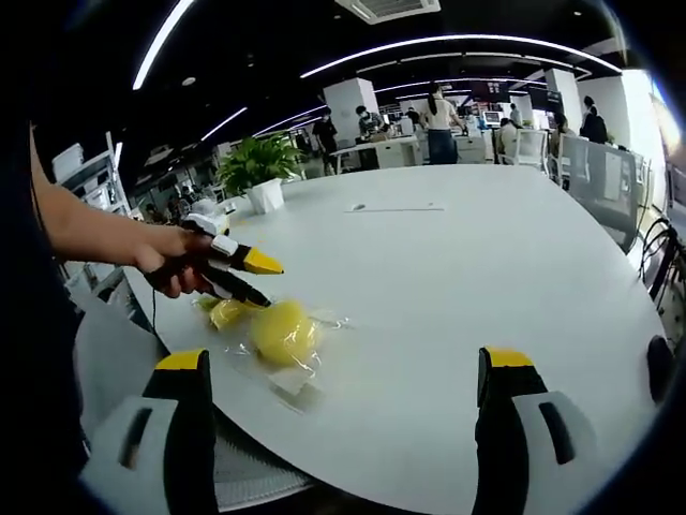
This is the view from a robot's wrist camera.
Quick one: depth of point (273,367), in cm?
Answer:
23.5 centimeters
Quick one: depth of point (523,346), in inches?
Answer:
6.7 inches
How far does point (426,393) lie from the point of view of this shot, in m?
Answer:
0.170 meters
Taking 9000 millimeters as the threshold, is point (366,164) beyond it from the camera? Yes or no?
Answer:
no
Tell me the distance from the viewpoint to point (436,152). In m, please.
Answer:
2.407 meters
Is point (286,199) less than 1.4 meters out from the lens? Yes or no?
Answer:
yes
